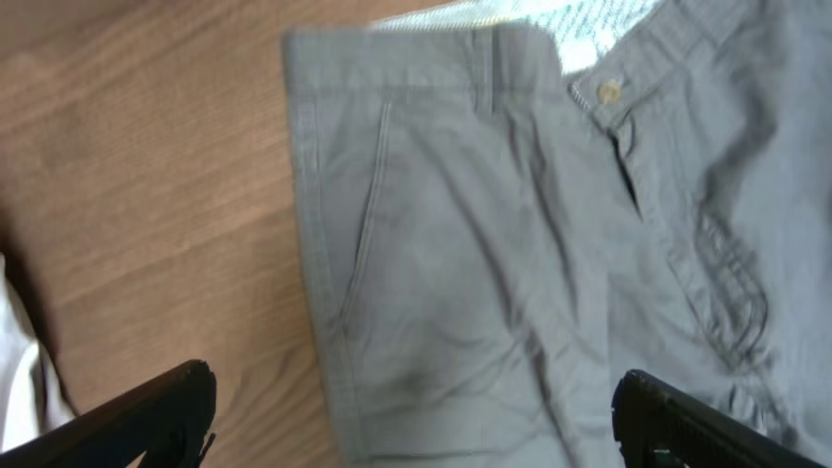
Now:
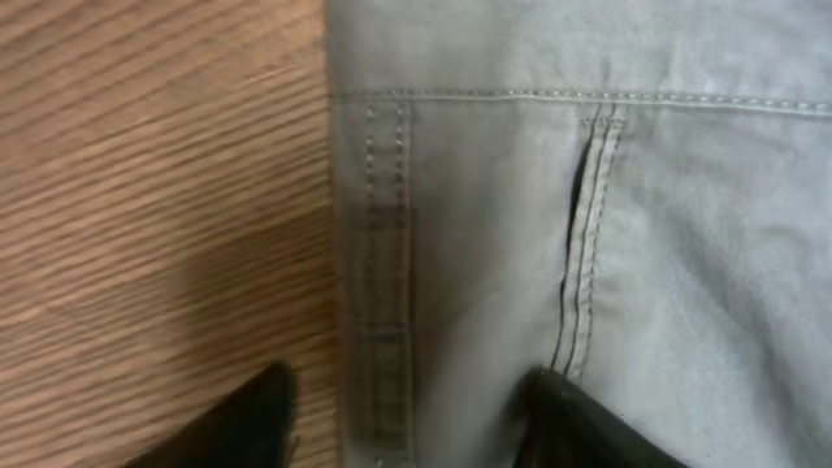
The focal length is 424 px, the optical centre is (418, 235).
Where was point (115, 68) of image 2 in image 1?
[201, 86]
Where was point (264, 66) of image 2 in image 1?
[264, 83]
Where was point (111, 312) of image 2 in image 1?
[204, 187]
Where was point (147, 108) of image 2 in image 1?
[216, 102]
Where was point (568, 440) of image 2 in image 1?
on the gripper
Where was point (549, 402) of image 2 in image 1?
on the gripper
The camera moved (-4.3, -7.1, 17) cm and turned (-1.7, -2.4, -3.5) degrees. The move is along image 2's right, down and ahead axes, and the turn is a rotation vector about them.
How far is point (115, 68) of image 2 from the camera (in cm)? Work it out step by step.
Same point in image 1: (201, 86)
Lens distortion: small
Corrected for the turn = (201, 86) rotated by (1.7, 2.4, 3.5) degrees = (230, 62)
Disparity in x = 230 - 115 = 115 px
Pixels from centre = 230 - 418 = -188 px
Depth = (focal length * move right - pixels from centre * move ahead) / disparity = (424 * (-4.3) - (-188) * 17) / 115 = (-1823.2 - (-3196)) / 115 = 1372.8 / 115 = 11.9 cm
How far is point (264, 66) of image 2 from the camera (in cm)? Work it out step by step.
Same point in image 1: (264, 83)
Lens distortion: small
Corrected for the turn = (264, 83) rotated by (1.7, 2.4, 3.5) degrees = (292, 62)
Disparity in x = 292 - 264 = 28 px
Pixels from centre = 292 - 418 = -126 px
Depth = (focal length * move right - pixels from centre * move ahead) / disparity = (424 * (-4.3) - (-126) * 17) / 28 = (-1823.2 - (-2142)) / 28 = 318.8 / 28 = 11.4 cm
